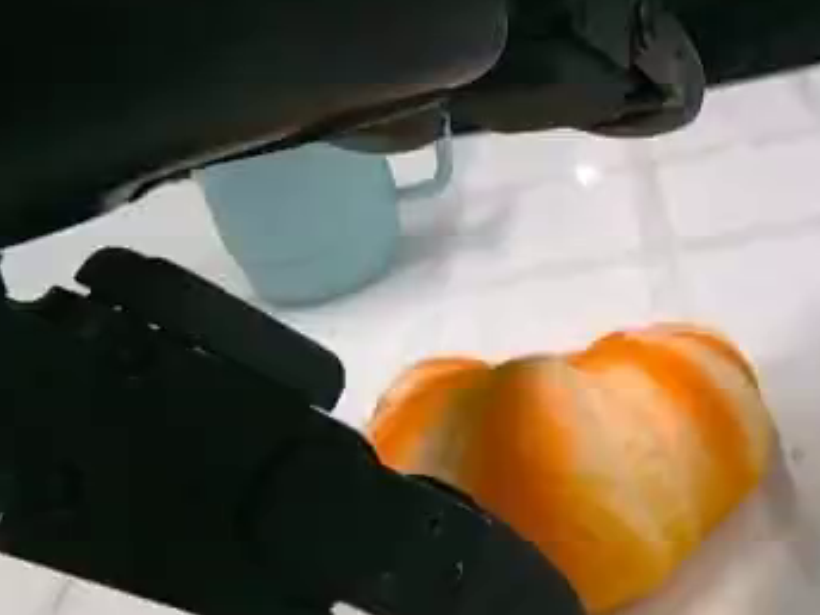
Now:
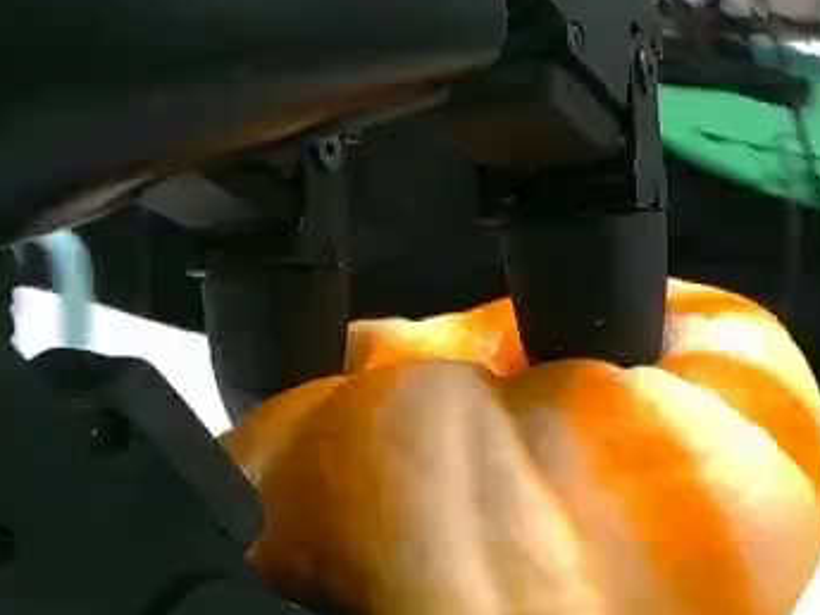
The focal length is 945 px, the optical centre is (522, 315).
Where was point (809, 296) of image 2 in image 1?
out of view
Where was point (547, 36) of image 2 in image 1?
on the gripper
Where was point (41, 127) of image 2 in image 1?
on the gripper
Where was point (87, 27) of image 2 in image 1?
on the gripper
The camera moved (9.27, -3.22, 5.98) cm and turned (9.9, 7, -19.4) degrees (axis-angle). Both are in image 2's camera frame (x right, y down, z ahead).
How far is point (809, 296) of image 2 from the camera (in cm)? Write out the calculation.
Same point in image 1: out of view, so can't triangulate
Depth by eye ≈ 65.5 cm
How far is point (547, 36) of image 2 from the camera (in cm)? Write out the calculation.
Same point in image 1: it moves with the camera, so can't triangulate
Depth by eye ≈ 11.1 cm
